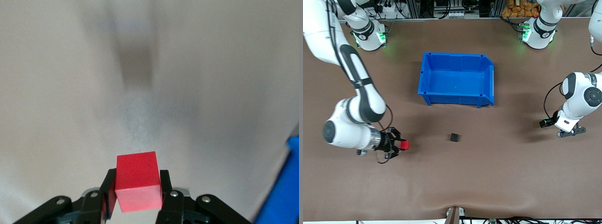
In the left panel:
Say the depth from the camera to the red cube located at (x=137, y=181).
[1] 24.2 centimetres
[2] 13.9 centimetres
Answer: 2
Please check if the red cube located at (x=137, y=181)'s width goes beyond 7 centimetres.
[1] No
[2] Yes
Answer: 1
